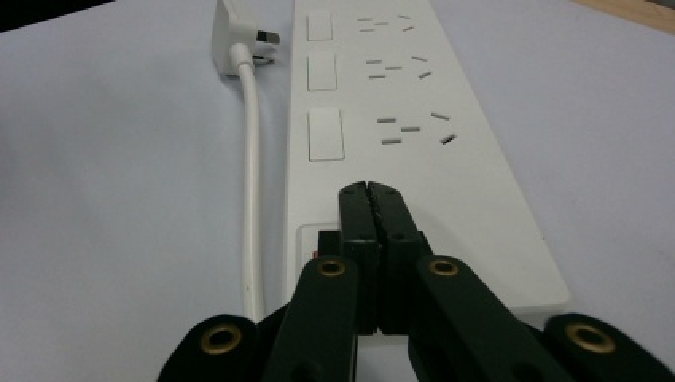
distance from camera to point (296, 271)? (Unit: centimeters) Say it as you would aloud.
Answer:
Nine centimetres
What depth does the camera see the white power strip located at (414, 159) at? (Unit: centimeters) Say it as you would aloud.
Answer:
Thirteen centimetres
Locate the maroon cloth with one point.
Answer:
Maroon cloth not found
